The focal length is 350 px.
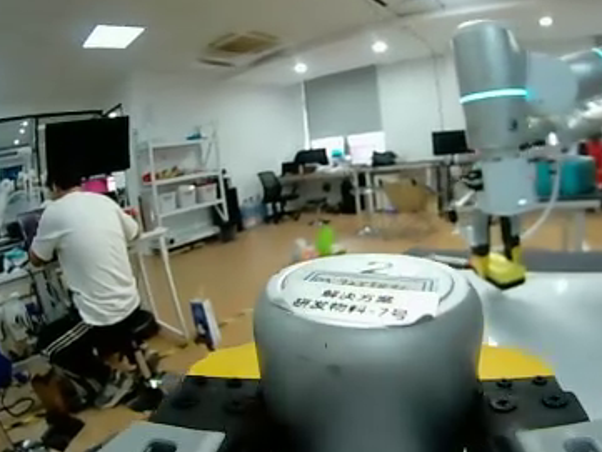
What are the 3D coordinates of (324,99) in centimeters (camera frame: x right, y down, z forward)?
(34.7, -213.5, 571.0)

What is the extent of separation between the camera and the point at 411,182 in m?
3.542

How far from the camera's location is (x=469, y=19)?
10.794 feet

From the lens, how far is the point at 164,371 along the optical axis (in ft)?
5.973

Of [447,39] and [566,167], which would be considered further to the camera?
[447,39]

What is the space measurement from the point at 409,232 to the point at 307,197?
7.625ft

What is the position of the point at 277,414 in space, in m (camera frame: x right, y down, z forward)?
(-0.007, 0.044, 0.074)

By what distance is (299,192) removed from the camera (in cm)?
603.3

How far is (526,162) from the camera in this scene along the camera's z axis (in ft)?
1.377

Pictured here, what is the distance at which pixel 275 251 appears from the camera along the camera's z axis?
4083mm

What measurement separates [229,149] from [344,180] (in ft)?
6.257

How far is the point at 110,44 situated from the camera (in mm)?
3171

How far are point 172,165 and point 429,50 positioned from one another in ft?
13.508

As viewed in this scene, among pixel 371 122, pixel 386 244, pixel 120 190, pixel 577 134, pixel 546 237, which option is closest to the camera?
pixel 577 134

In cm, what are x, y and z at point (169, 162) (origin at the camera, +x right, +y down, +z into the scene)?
(-190.0, -84.3, 472.9)

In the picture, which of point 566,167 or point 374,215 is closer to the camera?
point 566,167

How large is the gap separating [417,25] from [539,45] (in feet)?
6.242

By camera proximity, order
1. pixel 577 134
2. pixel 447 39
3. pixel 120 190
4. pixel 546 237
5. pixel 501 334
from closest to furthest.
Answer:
pixel 501 334, pixel 577 134, pixel 546 237, pixel 447 39, pixel 120 190

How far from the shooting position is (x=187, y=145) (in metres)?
4.911

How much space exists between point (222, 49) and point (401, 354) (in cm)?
486.4

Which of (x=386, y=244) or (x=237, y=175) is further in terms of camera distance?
(x=237, y=175)

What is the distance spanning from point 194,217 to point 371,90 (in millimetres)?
3351

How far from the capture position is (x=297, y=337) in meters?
0.067
